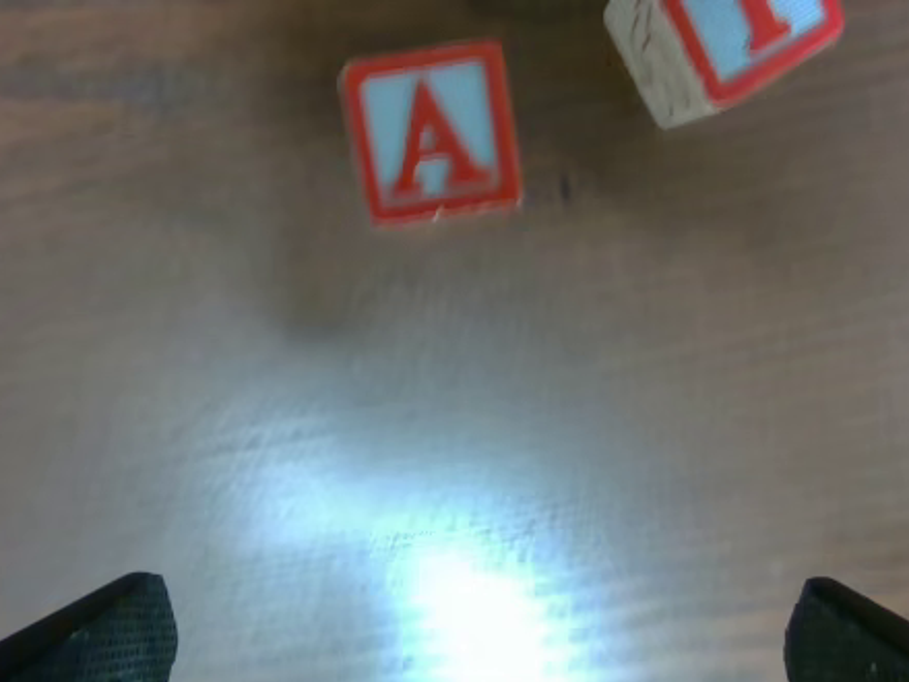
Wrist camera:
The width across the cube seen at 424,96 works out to 2.9 cm.
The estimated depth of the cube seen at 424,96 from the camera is 12.1 cm.
